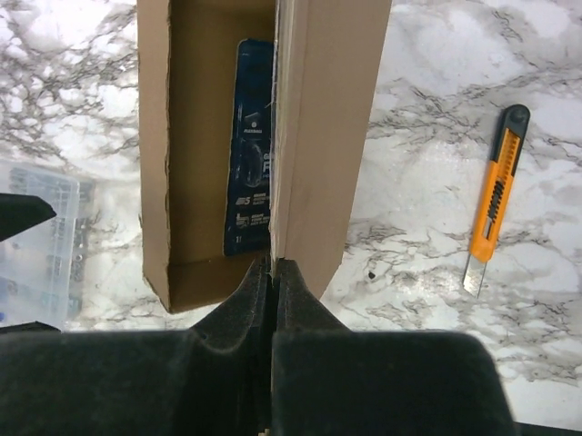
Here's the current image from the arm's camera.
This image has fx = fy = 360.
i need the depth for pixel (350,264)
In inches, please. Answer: 16.2 in
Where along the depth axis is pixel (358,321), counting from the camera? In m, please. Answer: 0.416 m
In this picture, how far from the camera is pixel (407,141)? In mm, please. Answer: 382 mm
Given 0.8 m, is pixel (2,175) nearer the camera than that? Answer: yes
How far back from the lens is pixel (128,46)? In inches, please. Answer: 17.1 in
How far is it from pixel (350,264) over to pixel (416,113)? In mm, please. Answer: 180 mm
